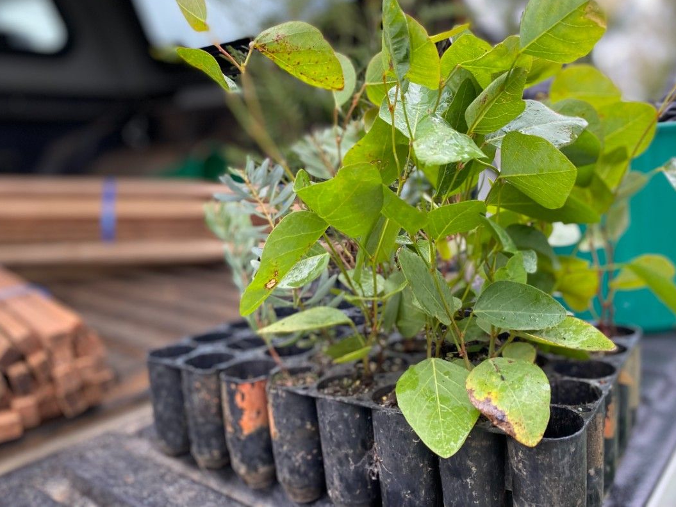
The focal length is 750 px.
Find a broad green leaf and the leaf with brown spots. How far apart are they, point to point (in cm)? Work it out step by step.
Broad green leaf: pixel (281, 256), depth: about 55.6 cm
Leaf with brown spots: pixel (512, 397), depth: about 56.1 cm
Offset across the image: about 20.1 cm
Depth offset = 56.1 - 55.6 = 0.5 cm
Straight-line distance = sqrt(offset across the image^2 + depth offset^2) = sqrt(20.1^2 + 0.5^2) = 20.1 cm
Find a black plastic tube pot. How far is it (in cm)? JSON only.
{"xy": [248, 421], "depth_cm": 73.5}
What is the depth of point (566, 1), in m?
0.539
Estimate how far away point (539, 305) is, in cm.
57.9
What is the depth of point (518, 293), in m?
0.586
